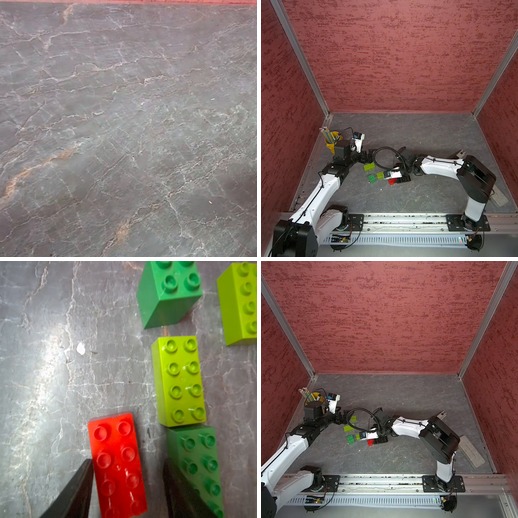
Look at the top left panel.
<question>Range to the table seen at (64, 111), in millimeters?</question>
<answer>about 352 mm</answer>
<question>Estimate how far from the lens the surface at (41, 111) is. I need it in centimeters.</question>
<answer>about 34.5 cm</answer>
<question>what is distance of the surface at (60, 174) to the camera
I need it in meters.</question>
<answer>about 0.302 m</answer>
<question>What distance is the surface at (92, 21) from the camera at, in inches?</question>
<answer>about 18.2 in</answer>
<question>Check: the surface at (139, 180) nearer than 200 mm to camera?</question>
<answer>no</answer>
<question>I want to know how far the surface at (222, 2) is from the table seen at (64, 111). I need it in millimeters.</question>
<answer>about 458 mm</answer>
